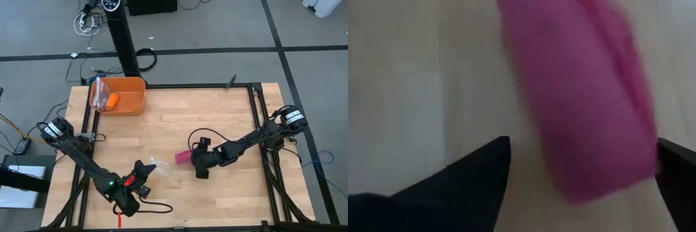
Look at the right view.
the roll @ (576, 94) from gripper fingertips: 24 mm
